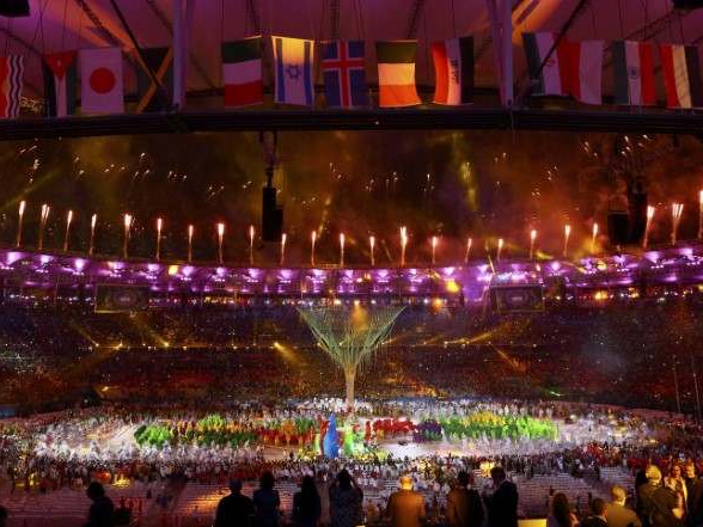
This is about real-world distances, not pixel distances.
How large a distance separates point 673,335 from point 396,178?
2618 centimetres

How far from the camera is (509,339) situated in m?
50.6

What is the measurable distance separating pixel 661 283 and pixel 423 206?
21.9 metres

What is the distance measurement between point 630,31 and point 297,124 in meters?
10.3

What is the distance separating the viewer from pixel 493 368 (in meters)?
47.8

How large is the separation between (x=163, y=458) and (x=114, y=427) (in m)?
8.79

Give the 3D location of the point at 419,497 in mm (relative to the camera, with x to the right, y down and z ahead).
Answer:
(804, 2824, 6454)

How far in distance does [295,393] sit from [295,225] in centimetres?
1638

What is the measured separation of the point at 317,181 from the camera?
45.5 m

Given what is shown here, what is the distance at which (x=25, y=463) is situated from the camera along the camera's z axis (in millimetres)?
20356

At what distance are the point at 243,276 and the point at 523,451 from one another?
3042 centimetres

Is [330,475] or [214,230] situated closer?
[330,475]

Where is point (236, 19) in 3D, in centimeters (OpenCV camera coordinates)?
(-285, -600, 1291)

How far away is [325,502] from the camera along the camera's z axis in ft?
52.5

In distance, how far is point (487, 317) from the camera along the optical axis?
53.4m

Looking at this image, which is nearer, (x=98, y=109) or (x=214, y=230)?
(x=98, y=109)

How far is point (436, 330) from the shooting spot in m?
52.9

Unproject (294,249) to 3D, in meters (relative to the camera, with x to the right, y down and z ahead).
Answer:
(-5.76, -1.44, 53.03)

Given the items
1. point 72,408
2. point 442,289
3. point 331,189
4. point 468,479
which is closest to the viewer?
point 468,479

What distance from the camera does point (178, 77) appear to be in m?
7.99

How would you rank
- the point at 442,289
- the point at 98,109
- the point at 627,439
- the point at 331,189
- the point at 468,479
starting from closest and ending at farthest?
the point at 468,479 < the point at 98,109 < the point at 627,439 < the point at 331,189 < the point at 442,289

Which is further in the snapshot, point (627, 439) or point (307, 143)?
point (307, 143)

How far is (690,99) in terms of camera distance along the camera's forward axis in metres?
9.65
